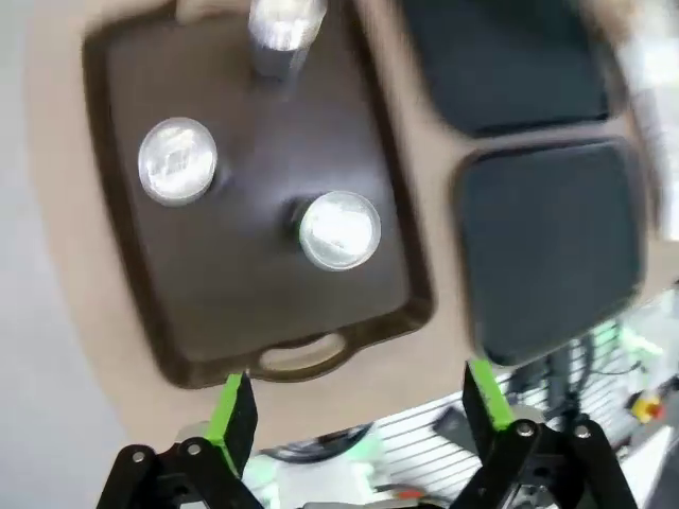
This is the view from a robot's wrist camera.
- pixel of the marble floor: Not in frame
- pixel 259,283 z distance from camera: 36.8 cm
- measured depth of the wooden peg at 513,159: Can't see any wooden peg
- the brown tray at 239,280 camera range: 36.3 cm
